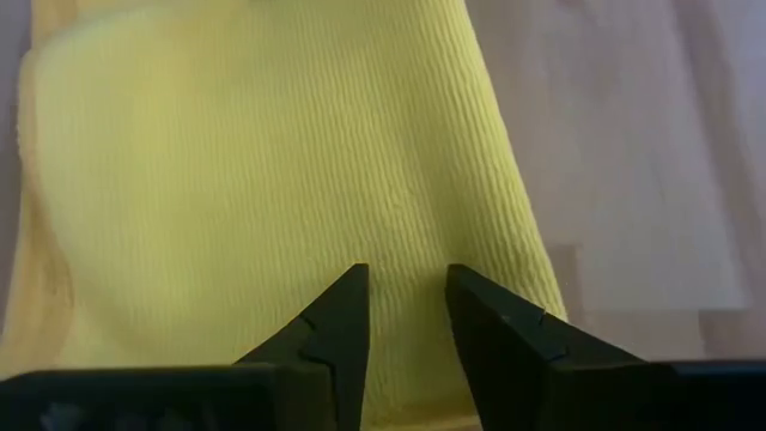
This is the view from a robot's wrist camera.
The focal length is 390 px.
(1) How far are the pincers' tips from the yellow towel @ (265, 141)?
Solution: 6.5 centimetres from the fingertips.
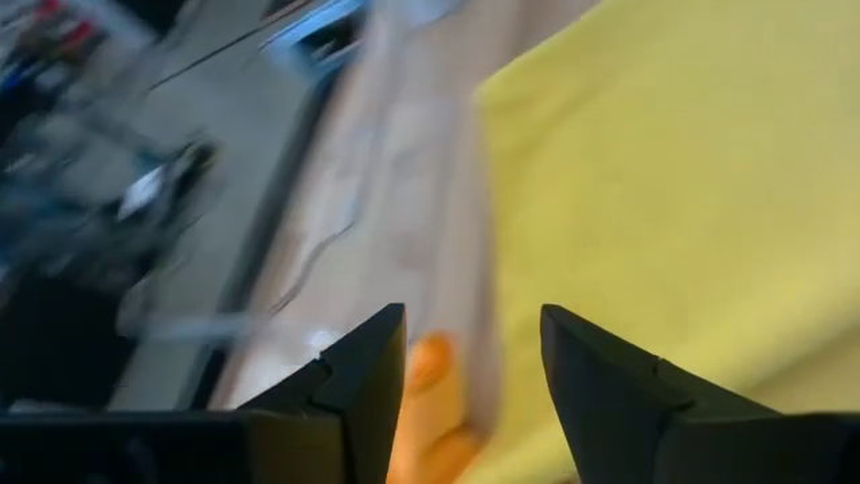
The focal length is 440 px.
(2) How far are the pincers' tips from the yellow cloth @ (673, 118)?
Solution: 21.0 centimetres from the fingertips.
